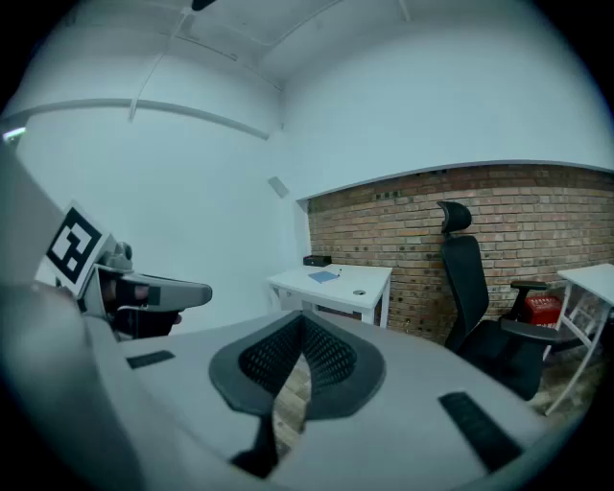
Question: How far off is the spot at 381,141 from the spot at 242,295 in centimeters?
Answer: 159.0 cm

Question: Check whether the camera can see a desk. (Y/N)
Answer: Y

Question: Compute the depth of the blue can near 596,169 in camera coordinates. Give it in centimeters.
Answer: I don't see the blue can anywhere in the frame.

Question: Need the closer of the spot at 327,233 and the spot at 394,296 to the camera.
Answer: The spot at 394,296

